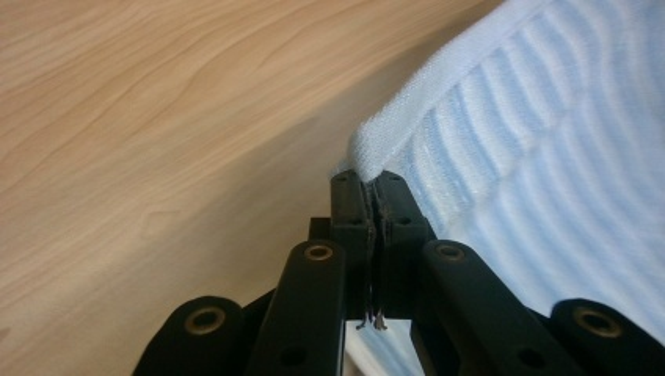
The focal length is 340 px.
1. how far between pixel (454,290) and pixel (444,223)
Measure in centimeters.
14.2
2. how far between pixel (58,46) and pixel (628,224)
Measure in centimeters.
36.5
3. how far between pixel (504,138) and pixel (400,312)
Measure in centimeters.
17.5
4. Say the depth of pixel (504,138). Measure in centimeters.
21.9
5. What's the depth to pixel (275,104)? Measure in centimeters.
20.6
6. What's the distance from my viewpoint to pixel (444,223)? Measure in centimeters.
19.8
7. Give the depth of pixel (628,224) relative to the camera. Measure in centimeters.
22.0
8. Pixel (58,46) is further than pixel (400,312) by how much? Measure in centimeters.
10.6
